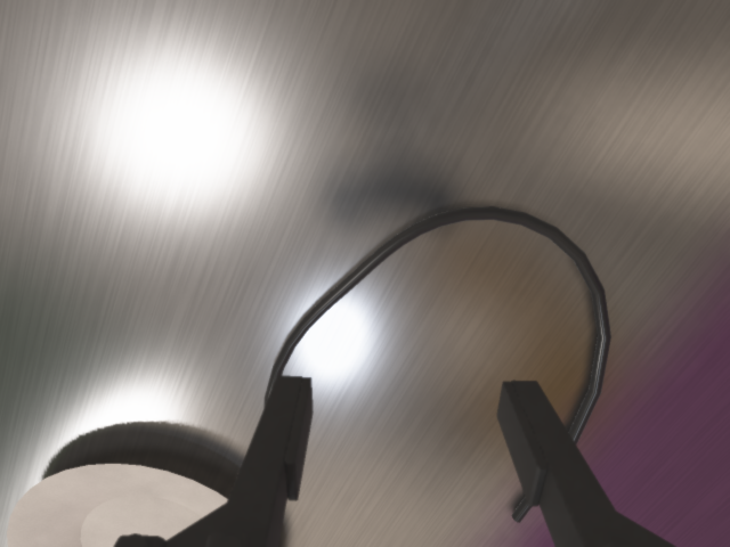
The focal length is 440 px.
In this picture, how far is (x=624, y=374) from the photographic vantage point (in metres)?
0.212

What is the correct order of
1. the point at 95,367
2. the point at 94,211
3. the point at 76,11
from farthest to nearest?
the point at 95,367
the point at 94,211
the point at 76,11

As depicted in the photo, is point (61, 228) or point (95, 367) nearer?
point (61, 228)

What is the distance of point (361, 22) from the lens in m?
0.161

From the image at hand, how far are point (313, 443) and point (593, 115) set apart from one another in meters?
0.201

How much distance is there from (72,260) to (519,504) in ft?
0.847

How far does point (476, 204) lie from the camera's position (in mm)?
184

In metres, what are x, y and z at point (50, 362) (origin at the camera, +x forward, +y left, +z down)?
(0.221, 0.157, 0.045)

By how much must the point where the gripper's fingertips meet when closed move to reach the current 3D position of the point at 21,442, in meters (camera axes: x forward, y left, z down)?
(0.126, 0.198, 0.060)

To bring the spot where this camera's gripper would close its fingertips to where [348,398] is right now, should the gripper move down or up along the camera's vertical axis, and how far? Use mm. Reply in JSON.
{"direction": "down", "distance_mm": 31}

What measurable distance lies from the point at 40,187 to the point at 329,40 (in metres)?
0.136

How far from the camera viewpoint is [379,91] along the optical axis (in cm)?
17.0

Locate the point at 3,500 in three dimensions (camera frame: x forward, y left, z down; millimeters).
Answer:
(257, 210, 132)

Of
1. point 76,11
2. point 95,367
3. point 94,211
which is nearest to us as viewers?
point 76,11

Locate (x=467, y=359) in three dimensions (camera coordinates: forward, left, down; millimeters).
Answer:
(212, -49, 41)

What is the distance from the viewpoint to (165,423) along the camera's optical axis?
0.232 meters

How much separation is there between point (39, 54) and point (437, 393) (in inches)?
8.71

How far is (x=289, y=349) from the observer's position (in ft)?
0.677

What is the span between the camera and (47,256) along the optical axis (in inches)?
7.85

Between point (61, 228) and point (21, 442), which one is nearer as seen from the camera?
point (61, 228)

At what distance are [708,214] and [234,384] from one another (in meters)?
0.226

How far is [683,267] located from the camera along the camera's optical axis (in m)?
0.191

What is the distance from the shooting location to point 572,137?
173mm

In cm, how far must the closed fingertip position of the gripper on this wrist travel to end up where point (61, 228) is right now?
17.3

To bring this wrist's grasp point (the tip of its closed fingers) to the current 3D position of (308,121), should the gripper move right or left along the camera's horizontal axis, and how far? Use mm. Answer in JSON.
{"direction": "left", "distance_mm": 33}

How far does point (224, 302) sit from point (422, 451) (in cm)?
12.8
